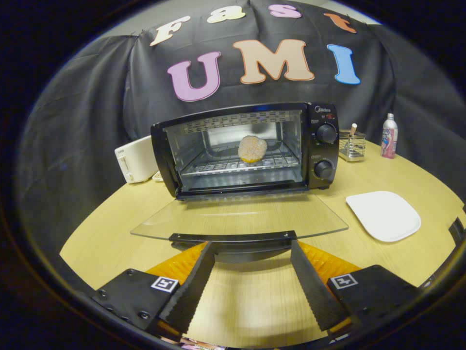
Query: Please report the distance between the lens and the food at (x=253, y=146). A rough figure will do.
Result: approximately 31cm
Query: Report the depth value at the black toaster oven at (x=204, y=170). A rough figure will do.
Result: approximately 34cm
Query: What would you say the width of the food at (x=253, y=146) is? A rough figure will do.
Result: approximately 5cm
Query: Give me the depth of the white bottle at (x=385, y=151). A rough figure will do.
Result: approximately 45cm
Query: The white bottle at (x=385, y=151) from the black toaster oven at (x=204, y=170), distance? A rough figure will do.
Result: approximately 64cm
